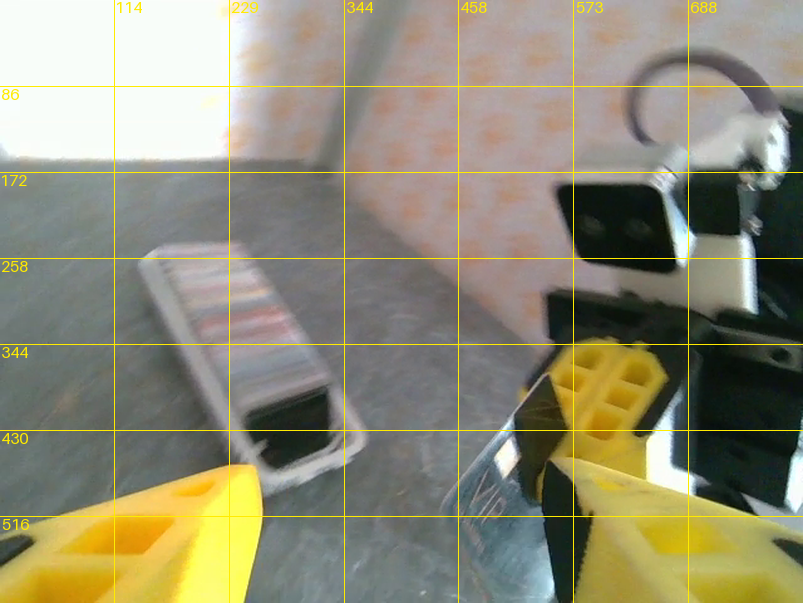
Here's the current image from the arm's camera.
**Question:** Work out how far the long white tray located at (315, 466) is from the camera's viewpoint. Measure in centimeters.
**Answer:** 37.2cm

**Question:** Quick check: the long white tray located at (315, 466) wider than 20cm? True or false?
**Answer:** false

